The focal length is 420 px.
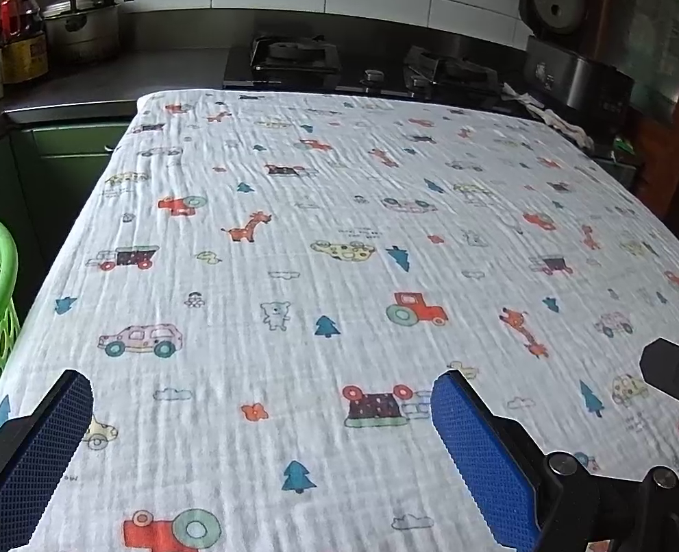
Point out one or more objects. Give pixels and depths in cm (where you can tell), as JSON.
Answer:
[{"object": "stove", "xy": [355, 63]}, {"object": "patterned cloth", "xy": [327, 293], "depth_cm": 30.7}]

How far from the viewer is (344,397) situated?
241 millimetres

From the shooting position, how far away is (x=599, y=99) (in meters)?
0.87

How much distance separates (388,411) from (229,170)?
30.9 centimetres

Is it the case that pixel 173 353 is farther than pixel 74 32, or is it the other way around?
pixel 74 32

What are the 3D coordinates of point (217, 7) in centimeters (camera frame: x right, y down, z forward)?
(-31.9, -76.9, 99.5)

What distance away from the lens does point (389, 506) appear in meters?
0.19

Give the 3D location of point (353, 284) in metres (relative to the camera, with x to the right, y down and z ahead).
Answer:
(0.011, 0.006, 0.319)

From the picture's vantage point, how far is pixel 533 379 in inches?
10.64

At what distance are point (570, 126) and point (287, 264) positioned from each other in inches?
34.77

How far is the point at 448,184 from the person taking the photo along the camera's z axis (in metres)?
0.48

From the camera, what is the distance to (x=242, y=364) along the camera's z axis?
0.25m

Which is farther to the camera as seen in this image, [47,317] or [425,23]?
[425,23]

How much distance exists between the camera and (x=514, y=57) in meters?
1.24

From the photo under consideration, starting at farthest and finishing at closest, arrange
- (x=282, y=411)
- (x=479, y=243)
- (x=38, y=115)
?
(x=38, y=115)
(x=479, y=243)
(x=282, y=411)

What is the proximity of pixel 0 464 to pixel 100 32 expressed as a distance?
1.12 meters

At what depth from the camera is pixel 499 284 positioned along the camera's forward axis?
34.6 cm

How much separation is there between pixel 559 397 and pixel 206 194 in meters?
0.35
